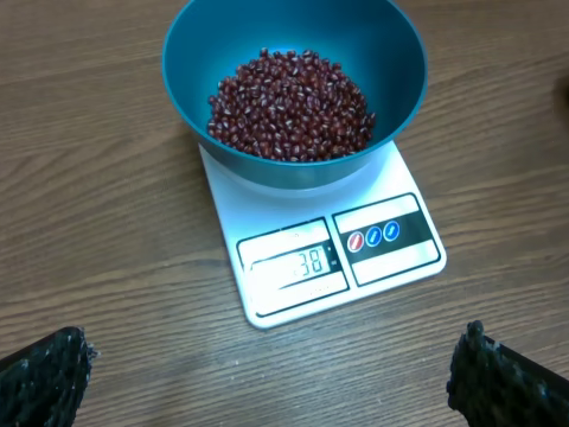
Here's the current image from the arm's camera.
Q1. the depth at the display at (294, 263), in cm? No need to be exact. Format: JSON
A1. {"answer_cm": 27}

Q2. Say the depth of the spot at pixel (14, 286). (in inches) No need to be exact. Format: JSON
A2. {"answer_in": 11}

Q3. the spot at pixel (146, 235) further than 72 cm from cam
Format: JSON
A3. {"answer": false}

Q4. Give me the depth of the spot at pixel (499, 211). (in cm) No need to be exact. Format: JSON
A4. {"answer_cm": 32}

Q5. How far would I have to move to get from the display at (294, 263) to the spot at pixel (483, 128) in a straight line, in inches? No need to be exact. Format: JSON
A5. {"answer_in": 9}

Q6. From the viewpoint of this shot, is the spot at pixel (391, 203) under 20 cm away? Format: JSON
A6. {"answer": false}

